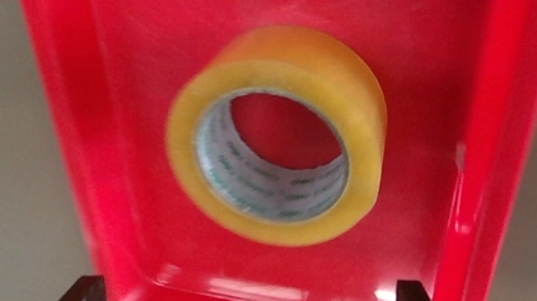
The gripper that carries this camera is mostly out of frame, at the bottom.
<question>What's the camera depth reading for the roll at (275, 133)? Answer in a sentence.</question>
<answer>Measured from the camera, the roll at (275, 133) is 304 millimetres away.</answer>
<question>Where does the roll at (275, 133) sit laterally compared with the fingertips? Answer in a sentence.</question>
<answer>For the fingers to line up with the roll at (275, 133), the hand should shift 4 millimetres right.</answer>
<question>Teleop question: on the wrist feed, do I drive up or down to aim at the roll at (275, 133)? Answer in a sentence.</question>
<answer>In the camera picture, the vertical way to aim at the roll at (275, 133) is up.</answer>
